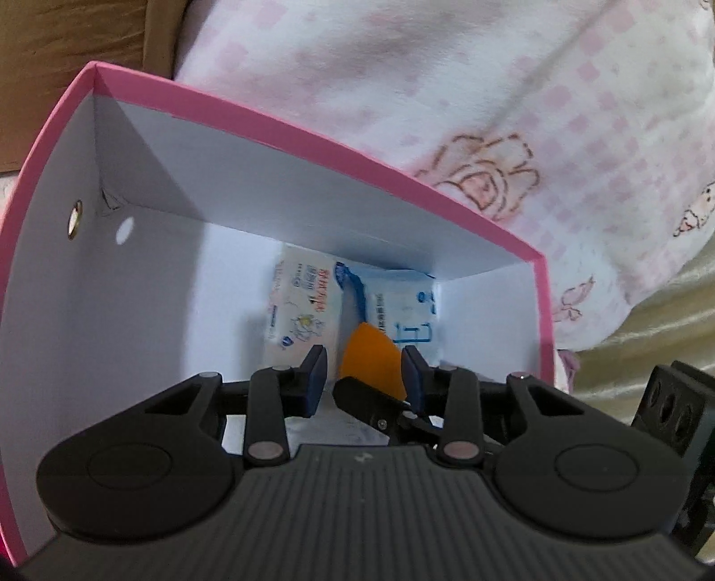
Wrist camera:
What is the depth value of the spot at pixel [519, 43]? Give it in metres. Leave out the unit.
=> 0.119
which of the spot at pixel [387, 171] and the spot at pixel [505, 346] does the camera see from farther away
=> spot at pixel [505, 346]
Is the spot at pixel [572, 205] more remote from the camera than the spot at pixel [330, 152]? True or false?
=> true
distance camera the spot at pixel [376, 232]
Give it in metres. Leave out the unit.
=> 0.187
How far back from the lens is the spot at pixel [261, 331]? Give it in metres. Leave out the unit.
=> 0.189
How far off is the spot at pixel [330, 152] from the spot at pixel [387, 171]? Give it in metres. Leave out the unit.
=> 0.026
